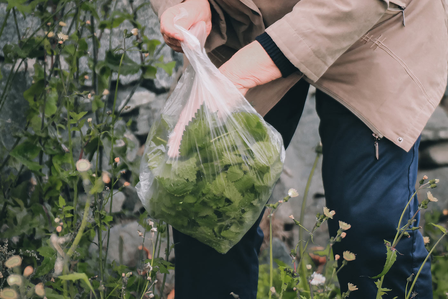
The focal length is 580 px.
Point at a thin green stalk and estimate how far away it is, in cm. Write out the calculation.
Pixel: (401, 218)
Endpoints: (392, 246), (418, 188)
Span in pixels = √((418 − 392)² + (246 − 188)²) = 64 px
Physical span ≈ 10.1 cm
Depth = focal length × physical span ÷ span in pixels = 580 × 10.1 ÷ 64 = 91.5 cm
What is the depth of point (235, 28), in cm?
111.3
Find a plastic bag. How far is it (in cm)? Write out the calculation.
Pixel: (209, 155)
Endpoints: (201, 22), (214, 248)
Span in pixels = √((214 − 201)² + (248 − 22)²) = 226 px
Physical span ≈ 37.7 cm
Depth = focal length × physical span ÷ span in pixels = 580 × 37.7 ÷ 226 = 96.8 cm
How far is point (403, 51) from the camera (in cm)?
97.4
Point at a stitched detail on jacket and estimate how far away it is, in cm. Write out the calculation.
Pixel: (398, 60)
Endpoints: (365, 34), (434, 105)
Span in pixels = √((434 − 365)² + (105 − 34)²) = 99 px
Physical span ≈ 16.8 cm
Depth = focal length × physical span ÷ span in pixels = 580 × 16.8 ÷ 99 = 98.4 cm
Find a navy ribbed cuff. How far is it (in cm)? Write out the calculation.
Pixel: (276, 54)
Endpoints: (260, 34), (291, 73)
Span in pixels = √((291 − 260)² + (73 − 34)²) = 50 px
Physical span ≈ 8.1 cm
Depth = focal length × physical span ÷ span in pixels = 580 × 8.1 ÷ 50 = 94.0 cm
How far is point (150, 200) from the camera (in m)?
0.98
